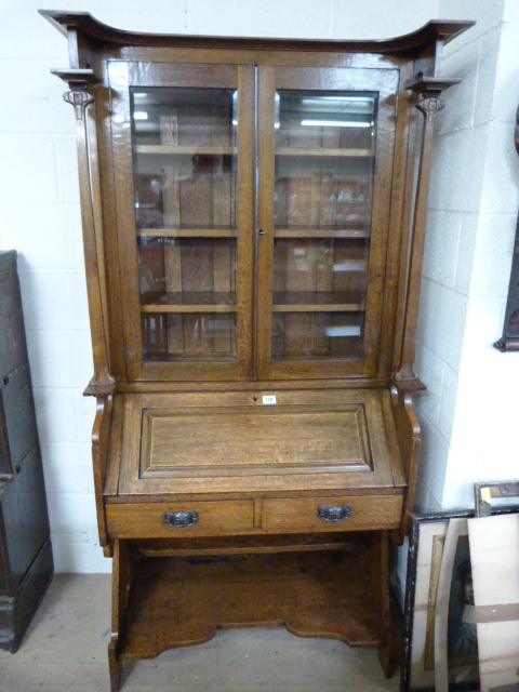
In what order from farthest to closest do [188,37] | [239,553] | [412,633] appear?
[239,553], [412,633], [188,37]

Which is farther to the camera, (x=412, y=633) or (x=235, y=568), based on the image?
(x=235, y=568)

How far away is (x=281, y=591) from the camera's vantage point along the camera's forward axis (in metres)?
1.78

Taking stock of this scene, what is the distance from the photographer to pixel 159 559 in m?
1.91

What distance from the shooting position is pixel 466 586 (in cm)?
148

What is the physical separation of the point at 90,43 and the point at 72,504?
5.11ft

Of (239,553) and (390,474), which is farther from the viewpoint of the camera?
(239,553)

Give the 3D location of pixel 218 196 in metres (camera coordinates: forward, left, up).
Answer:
(1.48, 0.12, 0.44)

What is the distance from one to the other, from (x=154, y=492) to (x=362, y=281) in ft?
2.77

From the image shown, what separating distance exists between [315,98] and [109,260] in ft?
2.37

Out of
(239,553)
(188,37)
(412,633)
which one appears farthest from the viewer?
(239,553)

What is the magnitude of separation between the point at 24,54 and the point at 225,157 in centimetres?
75

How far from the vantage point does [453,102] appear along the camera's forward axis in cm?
142

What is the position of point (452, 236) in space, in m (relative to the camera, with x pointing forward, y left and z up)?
(1.43, -0.55, 0.31)

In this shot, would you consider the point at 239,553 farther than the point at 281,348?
Yes

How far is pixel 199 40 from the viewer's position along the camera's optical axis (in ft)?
4.15

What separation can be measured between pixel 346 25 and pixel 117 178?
0.90m

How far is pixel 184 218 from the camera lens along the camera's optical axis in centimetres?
150

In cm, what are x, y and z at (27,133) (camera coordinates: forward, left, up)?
(161, 74, 68)

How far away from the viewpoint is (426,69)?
1.28 meters

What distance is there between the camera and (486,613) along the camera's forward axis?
134 centimetres

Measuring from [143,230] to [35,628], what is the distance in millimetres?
1425

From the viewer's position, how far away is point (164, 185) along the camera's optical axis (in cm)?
146
